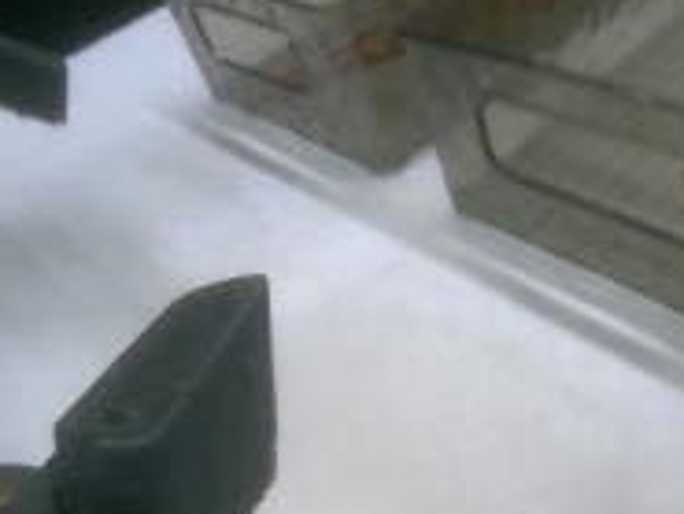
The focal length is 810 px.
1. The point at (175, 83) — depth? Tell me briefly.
Roughly 465 mm.
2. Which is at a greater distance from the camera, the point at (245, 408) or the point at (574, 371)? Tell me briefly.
It would be the point at (574, 371).
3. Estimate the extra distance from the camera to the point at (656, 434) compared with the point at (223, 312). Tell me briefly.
Around 121 mm deeper.
